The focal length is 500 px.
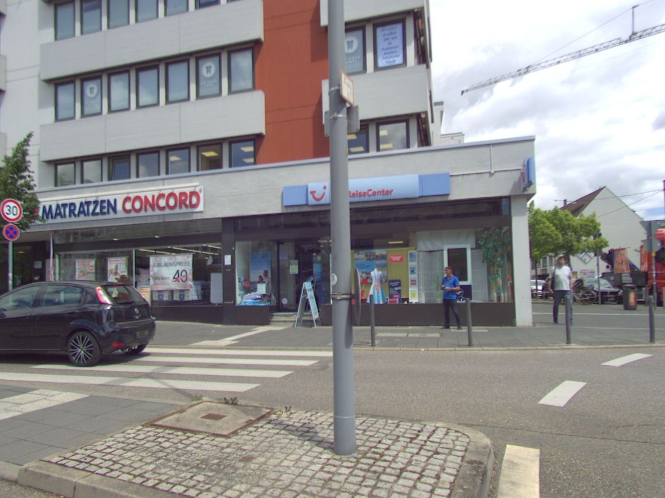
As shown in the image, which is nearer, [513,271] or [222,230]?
[513,271]

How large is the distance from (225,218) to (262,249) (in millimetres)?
2931

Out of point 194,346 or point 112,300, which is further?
point 194,346

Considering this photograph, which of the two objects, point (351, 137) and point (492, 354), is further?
point (492, 354)

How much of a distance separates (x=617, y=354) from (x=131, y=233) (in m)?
15.8

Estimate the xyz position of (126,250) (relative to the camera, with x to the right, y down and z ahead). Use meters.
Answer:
(-7.28, 0.05, 16.95)

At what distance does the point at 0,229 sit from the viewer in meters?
12.7

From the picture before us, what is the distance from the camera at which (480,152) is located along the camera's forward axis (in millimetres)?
14261

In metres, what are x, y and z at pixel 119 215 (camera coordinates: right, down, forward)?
(-7.44, -1.12, 16.75)

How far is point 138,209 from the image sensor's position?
16.5m

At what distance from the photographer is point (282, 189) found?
605 inches

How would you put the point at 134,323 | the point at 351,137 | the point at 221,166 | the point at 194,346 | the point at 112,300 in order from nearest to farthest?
the point at 351,137
the point at 134,323
the point at 112,300
the point at 194,346
the point at 221,166

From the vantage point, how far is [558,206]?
2702 cm

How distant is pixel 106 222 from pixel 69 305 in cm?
948

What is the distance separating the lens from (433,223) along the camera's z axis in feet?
47.8

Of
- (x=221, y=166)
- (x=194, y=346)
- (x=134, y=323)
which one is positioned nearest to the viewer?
(x=134, y=323)

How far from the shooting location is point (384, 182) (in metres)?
14.6

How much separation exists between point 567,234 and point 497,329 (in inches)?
670

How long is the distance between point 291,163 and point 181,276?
17.2ft

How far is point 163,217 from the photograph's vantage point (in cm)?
1638

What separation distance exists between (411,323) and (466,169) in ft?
14.6

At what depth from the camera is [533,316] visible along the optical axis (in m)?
13.8

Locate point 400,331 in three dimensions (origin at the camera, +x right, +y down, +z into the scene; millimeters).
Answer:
(1795, 2138, 13376)
